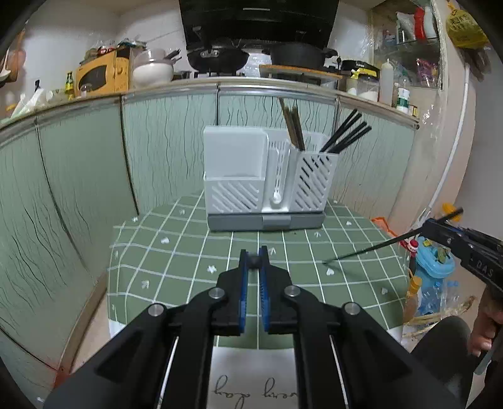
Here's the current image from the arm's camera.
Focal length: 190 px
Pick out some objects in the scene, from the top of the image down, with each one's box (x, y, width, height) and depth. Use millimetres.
black cooking pot: [187, 35, 62, 39]; 678 mm
black cooking pot: [263, 42, 75, 28]; 683 mm
clear plastic bottle: [379, 59, 15, 47]; 570 mm
wooden chopstick: [279, 98, 21, 51]; 276 mm
wooden chopstick: [291, 106, 15, 45]; 256 mm
white plastic utensil holder: [203, 126, 135, 89]; 330 mm

